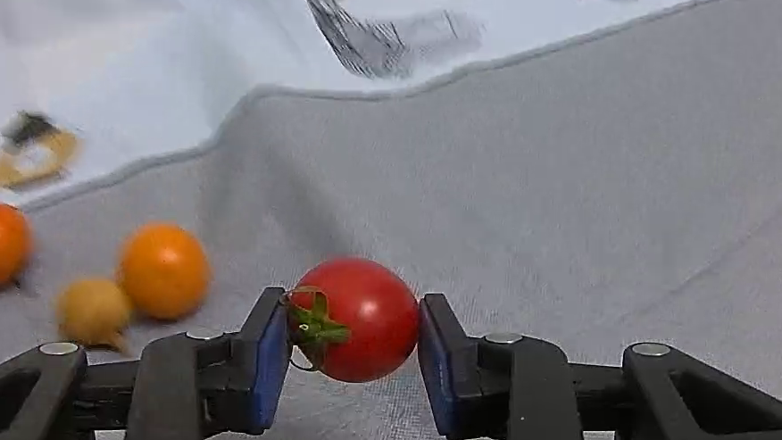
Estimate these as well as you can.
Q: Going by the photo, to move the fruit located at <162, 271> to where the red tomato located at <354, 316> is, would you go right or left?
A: right
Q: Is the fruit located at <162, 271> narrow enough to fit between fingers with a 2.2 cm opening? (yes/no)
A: no
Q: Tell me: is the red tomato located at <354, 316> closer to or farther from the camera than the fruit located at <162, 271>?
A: closer
